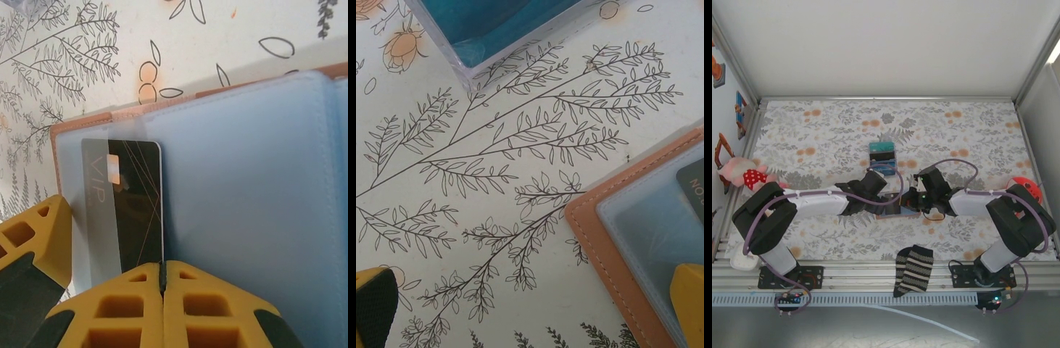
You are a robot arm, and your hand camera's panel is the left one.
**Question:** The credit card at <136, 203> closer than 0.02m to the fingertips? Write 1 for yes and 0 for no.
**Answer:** 0

